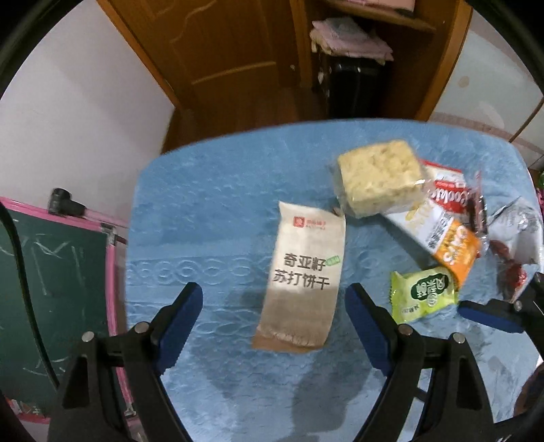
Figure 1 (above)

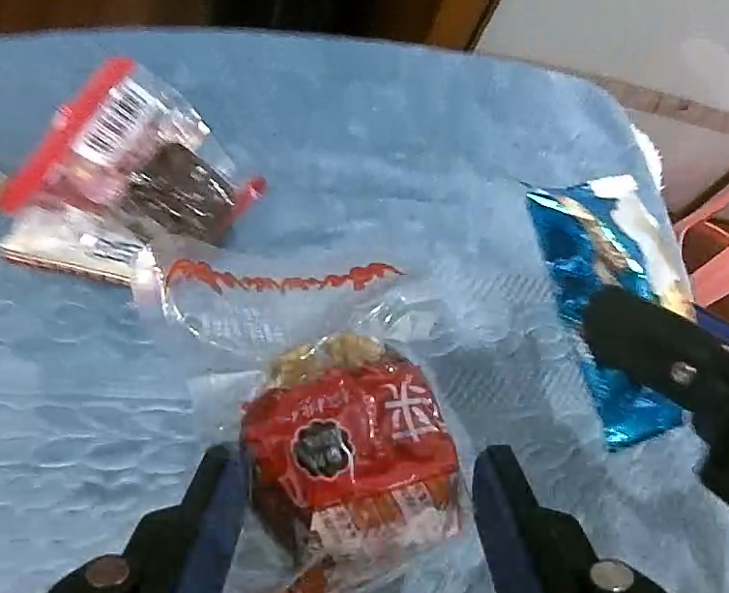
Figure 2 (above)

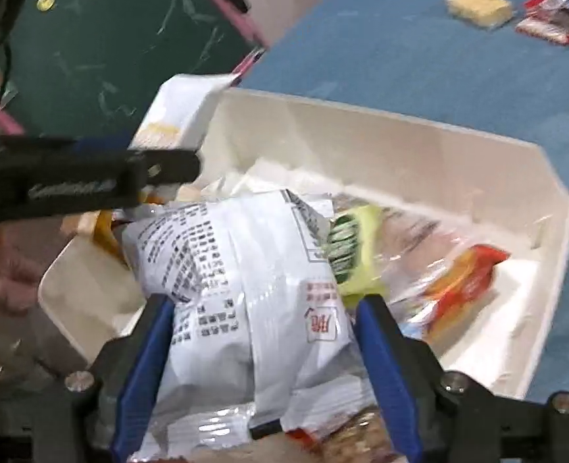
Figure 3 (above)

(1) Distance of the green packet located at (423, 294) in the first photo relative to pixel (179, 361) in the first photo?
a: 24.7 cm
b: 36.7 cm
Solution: a
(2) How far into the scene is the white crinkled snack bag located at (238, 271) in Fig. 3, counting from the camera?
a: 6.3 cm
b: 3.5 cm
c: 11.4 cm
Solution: c
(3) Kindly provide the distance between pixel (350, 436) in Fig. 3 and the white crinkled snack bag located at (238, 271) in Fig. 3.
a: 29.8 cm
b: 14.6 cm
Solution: b
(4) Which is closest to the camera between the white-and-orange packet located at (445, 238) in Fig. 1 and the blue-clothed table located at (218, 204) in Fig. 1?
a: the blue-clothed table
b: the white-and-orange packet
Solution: b
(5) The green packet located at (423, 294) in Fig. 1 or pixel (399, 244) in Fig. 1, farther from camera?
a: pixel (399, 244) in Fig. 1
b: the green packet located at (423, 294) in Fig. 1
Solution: a
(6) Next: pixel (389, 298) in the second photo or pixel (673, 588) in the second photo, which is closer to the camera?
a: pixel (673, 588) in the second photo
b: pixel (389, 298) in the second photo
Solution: b
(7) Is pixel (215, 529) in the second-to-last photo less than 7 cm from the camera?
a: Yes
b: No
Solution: b
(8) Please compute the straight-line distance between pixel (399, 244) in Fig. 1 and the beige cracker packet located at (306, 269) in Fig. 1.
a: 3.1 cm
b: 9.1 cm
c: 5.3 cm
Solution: b
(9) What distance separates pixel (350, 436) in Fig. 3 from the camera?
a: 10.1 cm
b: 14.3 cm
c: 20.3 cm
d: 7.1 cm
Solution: c
